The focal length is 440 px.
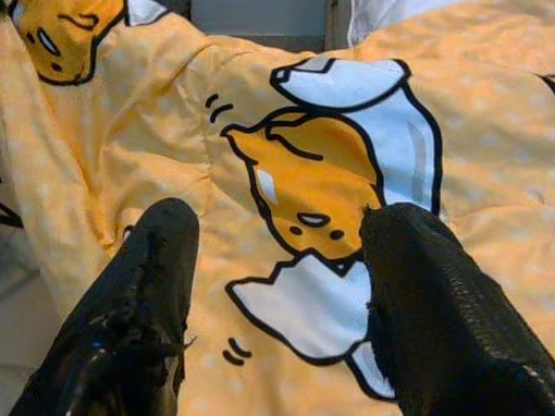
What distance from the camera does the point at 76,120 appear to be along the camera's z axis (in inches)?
16.79

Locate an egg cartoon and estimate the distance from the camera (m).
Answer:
[320,180], 0.359 m

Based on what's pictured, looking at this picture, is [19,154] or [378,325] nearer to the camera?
[378,325]

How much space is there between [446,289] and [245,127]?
13.35 inches

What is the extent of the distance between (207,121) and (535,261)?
286mm

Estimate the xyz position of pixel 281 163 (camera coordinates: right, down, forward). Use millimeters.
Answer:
(2, -37, 374)

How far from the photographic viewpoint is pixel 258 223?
0.367 meters

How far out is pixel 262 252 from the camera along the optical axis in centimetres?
35.3

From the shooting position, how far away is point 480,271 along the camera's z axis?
7.4 cm

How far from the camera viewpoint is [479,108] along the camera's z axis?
0.334 meters

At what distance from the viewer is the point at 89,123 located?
0.426 m

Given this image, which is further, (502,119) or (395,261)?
(502,119)

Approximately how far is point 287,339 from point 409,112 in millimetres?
193

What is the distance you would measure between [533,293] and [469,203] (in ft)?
0.244

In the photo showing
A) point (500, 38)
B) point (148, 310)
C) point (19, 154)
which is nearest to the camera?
point (148, 310)

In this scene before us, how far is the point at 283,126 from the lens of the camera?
37.7cm

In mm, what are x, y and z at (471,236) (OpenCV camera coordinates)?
(136, 20, 318)

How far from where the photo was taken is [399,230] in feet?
0.293
